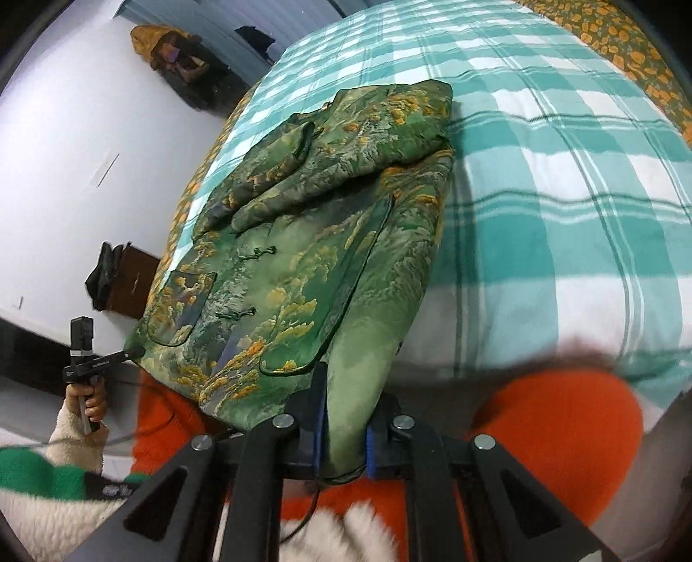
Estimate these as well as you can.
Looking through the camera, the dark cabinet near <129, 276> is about 1142 millimeters away.
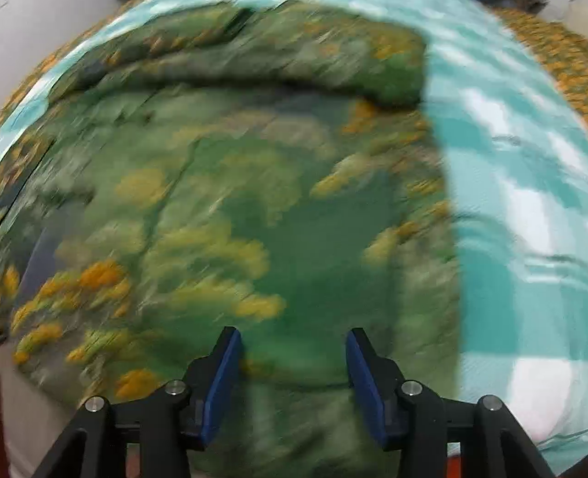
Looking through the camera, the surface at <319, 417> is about 105 millimeters away.
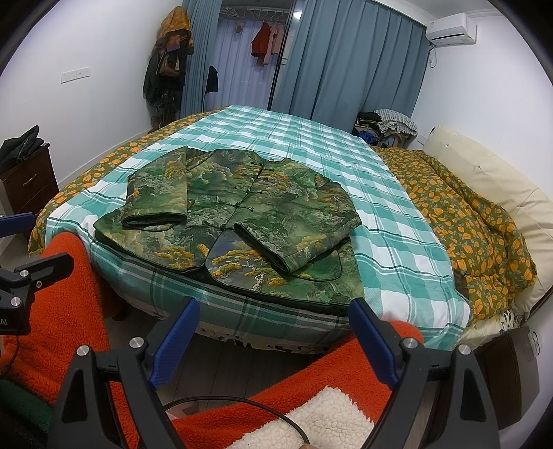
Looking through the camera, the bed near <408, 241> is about 591 millimeters away.
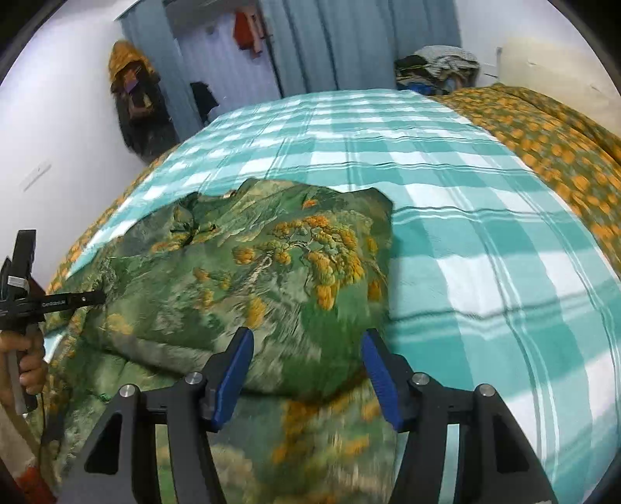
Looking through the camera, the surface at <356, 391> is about 150 millimeters away.
